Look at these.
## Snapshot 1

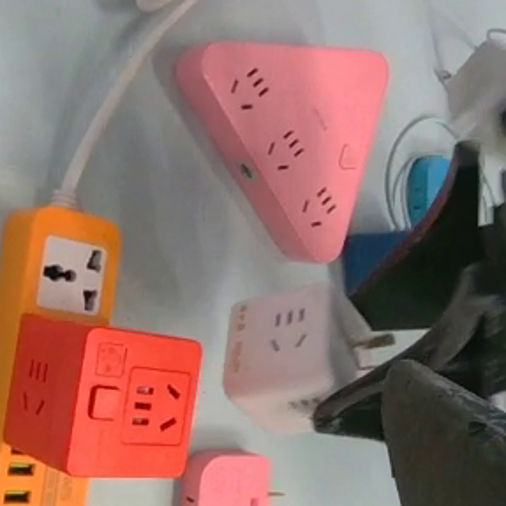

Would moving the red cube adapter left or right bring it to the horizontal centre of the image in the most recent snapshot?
right
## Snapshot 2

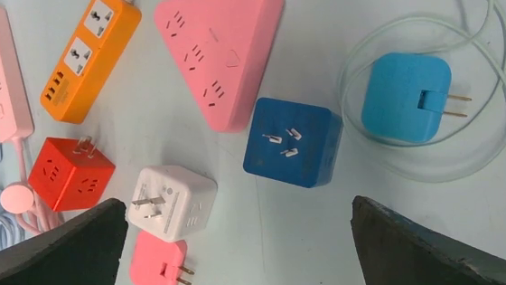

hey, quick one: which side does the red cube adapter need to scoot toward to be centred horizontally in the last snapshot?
right
